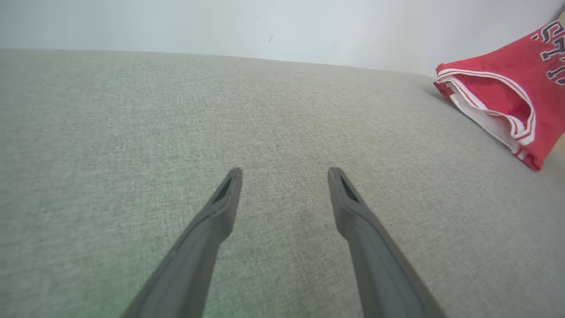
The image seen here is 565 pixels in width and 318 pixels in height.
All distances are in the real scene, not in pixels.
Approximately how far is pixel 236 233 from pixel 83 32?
463mm

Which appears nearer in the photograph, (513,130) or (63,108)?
(63,108)

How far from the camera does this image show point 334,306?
3.68 inches

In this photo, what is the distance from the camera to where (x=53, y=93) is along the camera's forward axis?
157mm

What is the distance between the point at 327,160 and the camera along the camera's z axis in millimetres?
161

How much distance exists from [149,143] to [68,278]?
0.259ft

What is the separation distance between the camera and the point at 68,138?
125mm

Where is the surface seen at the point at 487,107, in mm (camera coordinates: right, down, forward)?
(310, -68, 303)

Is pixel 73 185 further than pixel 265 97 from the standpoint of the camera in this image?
No

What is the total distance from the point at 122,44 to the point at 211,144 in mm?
384

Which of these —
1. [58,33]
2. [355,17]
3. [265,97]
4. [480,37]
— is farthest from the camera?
[480,37]

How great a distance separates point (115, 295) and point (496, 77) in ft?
1.531

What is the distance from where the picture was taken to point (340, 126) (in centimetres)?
20.3

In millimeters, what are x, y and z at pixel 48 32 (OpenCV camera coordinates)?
(-378, -199, 326)

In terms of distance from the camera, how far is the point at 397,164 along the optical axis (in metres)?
0.178

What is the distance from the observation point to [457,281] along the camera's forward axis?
114 millimetres

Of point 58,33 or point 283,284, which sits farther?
point 58,33

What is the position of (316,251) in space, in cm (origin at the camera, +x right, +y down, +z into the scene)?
(1.9, 5.0, 10.9)

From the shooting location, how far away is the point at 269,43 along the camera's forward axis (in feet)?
1.595

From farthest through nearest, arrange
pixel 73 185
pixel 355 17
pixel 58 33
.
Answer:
1. pixel 355 17
2. pixel 58 33
3. pixel 73 185

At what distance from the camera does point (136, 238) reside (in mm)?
93

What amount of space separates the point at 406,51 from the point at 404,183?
2.133 ft

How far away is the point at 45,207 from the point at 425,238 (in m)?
0.203
